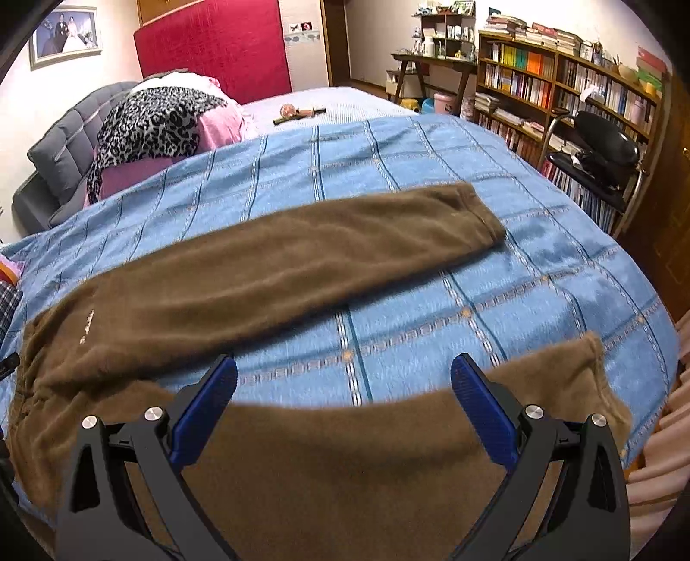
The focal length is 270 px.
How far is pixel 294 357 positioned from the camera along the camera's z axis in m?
0.253

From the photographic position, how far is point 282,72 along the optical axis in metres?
2.451

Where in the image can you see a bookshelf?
(561, 86)

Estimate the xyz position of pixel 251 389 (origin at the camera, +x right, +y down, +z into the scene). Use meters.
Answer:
(-0.088, 0.102, 0.231)

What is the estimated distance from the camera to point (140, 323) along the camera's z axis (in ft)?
0.907

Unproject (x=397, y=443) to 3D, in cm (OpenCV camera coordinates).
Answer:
(4.1, 11.8, 16.7)

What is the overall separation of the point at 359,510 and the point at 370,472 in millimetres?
34

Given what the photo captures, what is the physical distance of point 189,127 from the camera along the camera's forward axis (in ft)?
2.526

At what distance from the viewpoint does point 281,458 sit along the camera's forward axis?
0.170 meters

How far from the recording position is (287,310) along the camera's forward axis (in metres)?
0.276

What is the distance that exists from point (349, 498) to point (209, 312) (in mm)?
243

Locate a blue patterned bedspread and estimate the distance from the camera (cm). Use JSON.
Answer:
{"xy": [431, 173], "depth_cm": 45.7}

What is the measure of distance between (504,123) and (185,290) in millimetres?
2505

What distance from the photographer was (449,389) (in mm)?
187

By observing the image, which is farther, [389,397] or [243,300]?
[243,300]

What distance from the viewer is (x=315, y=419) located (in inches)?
7.34

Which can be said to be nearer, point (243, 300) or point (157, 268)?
point (243, 300)

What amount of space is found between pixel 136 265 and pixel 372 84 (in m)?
5.344

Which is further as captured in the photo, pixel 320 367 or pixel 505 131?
pixel 505 131
